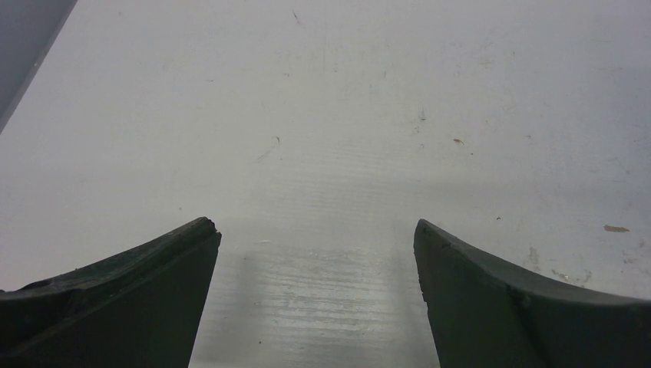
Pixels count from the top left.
Along the camera's viewing axis, pixel (195,33) is 10.4 in out.
The depth of pixel (408,77) is 9.3 in.
In camera coordinates, pixel (507,151) has a depth of 8.1 in.
